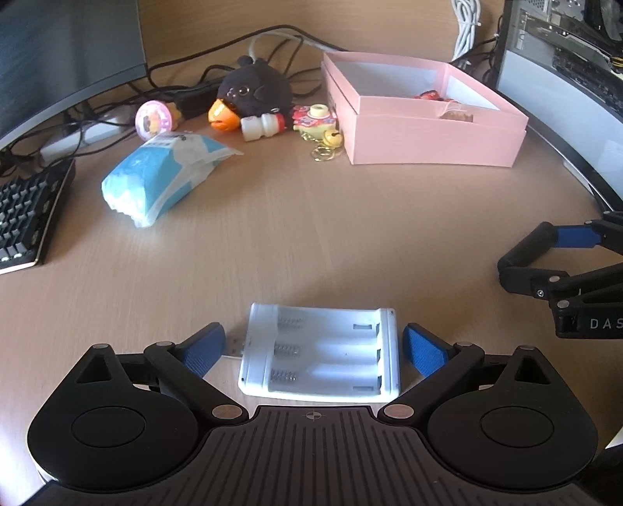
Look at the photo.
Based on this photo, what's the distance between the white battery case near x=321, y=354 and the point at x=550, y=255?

22cm.

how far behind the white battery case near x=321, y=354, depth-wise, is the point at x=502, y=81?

20cm.

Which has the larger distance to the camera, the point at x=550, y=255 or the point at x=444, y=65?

The point at x=444, y=65.

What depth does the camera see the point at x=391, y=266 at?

19cm.

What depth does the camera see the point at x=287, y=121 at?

31cm.

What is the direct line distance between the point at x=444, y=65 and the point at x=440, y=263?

36cm.

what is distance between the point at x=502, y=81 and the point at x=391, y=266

43cm.

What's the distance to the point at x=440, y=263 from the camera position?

19cm.

